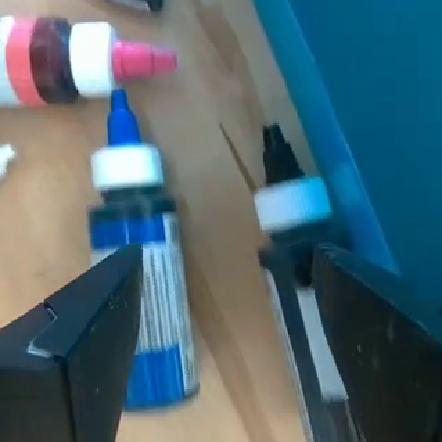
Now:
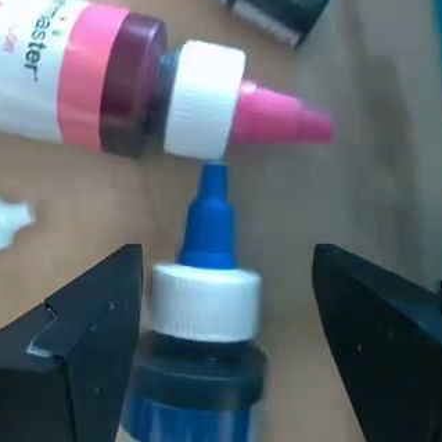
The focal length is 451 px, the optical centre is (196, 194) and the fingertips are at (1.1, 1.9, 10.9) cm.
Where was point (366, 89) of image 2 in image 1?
[206, 27]
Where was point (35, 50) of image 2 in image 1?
out of view
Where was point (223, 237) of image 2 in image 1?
[131, 130]
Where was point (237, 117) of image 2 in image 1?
[113, 63]
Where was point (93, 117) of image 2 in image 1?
[31, 85]
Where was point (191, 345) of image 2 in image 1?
[124, 192]
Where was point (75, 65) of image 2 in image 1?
[13, 56]
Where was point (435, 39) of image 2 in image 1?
out of view
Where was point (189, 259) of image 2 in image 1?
[111, 145]
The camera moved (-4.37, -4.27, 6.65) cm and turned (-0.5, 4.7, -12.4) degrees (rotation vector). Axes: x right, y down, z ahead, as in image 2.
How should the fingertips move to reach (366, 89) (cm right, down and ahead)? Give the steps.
In image 1: (206, 27)
Lens distortion: small
Without the rotation = (206, 27) rotated by (0.5, -4.7, 12.4) degrees = (205, 25)
Shift in x = 205 - 366 = -161 px
Pixels from centre = 205 - 196 = 9 px
Depth = (focal length * move right - pixels from centre * move ahead) / shift = (451 * (-4.37) - 9 * 6.65) / (-161) = (-1970.87 - 59.85) / (-161) = -2030.72 / (-161) = 12.6 cm
Right of the camera = (x - centre x) * depth / focal length = (366 - 196) * 12.6 / 451 = 4.7 cm
Down from the camera = (y - centre y) * depth / focal length = (89 - 194) * 12.6 / 451 = -2.9 cm
From the fingertips = (right, down, depth) - fingertips = (4.7, -2.9, 12.6) - (1.1, 1.9, 10.9) = (3.6, -4.8, 1.7) cm
If I closed now, would that point be between the fingertips? no
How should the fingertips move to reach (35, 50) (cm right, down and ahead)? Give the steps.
In image 1: out of view, so can't triangulate
Estimated depth ~ 9.7 cm
Right of the camera = (x - centre x) * depth / focal length = (35 - 196) * 9.7 / 451 = -3.5 cm
Down from the camera = (y - centre y) * depth / focal length = (50 - 194) * 9.7 / 451 = -3.1 cm
From the fingertips = (right, down, depth) - fingertips = (-3.5, -3.1, 9.7) - (1.1, 1.9, 10.9) = (-4.6, -5.0, -1.2) cm
If I closed now, would that point be between the fingertips? no
